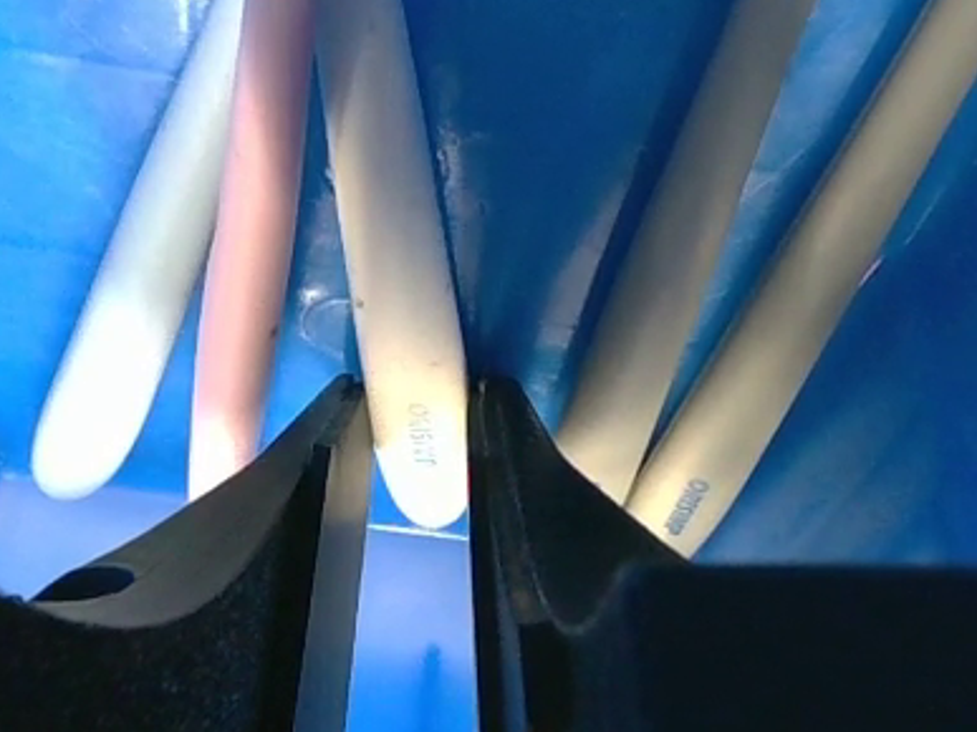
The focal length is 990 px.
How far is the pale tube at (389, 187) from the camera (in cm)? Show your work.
Physical size ≈ 1.1 cm
Edge pixels: (336, 196), (433, 181)
Size in the image = √((433 − 336)² + (196 − 181)²) = 98 px
Depth = focal length × physical size ÷ size in the image = 990 × 1.1 ÷ 98 = 11.1 cm
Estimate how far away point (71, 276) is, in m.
0.14
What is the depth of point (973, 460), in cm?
9.6
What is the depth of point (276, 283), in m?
0.12
